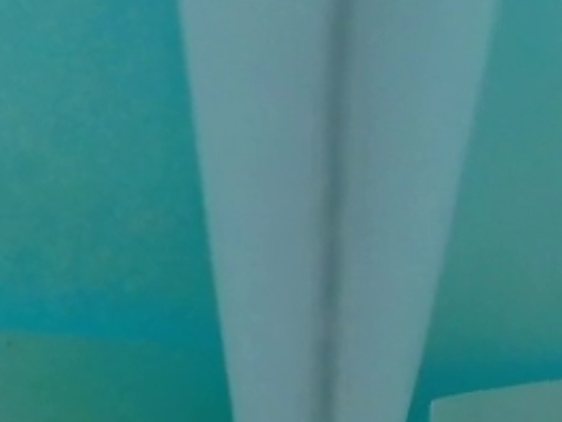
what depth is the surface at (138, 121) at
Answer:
About 7.4 cm.
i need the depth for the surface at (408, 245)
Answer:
About 7.5 cm.
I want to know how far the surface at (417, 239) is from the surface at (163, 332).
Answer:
About 2.6 cm.
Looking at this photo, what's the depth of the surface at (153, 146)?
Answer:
About 7.5 cm.
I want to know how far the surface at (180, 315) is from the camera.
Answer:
About 7.9 cm.
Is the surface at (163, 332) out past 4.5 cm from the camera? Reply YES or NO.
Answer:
YES.
